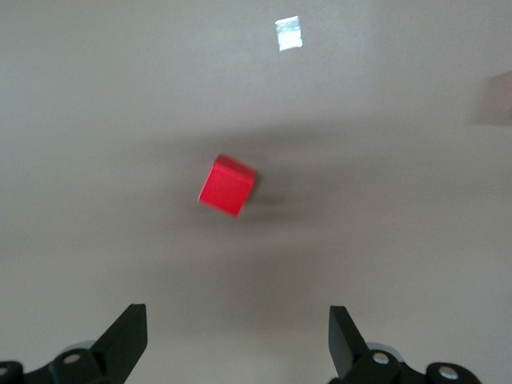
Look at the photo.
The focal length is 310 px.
What's the distance from the claw tips to the red block?

189mm

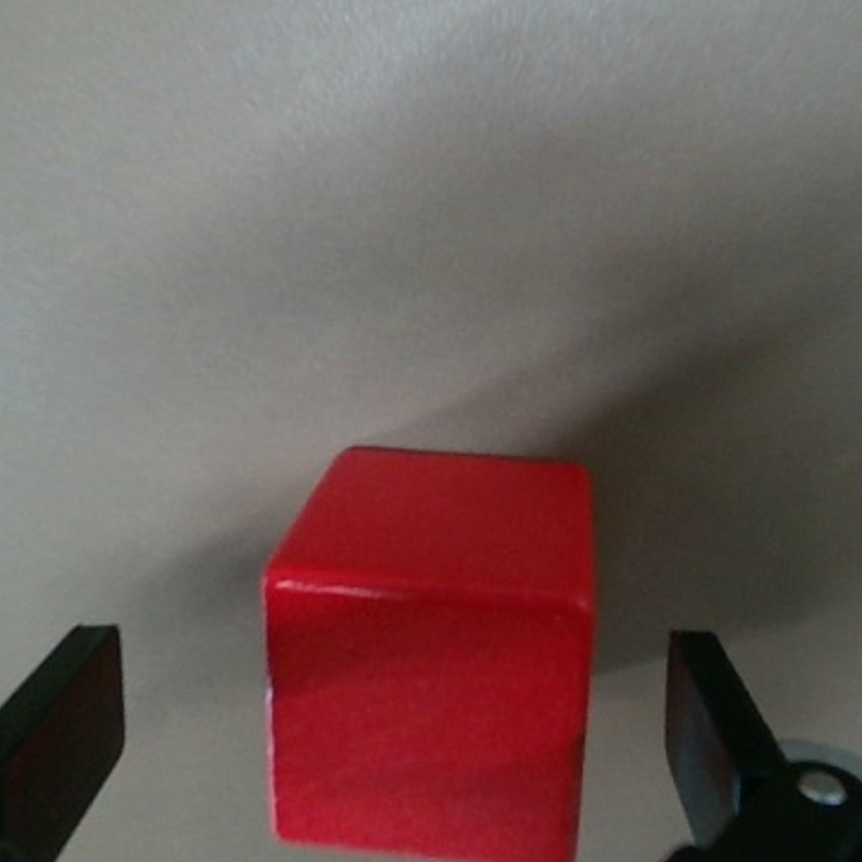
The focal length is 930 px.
What's the distance from the claw tips to the red block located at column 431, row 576?

37mm

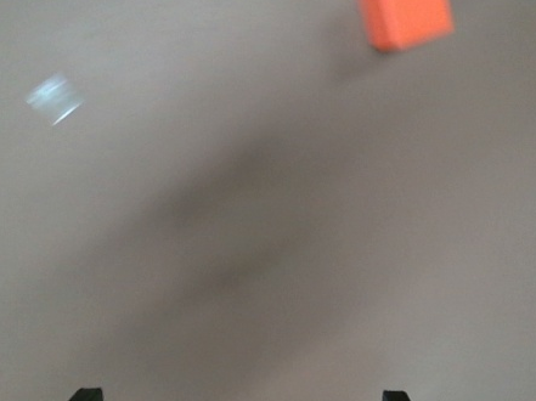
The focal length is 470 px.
What's the distance from the claw tips to the block located at column 405, row 6?

337mm

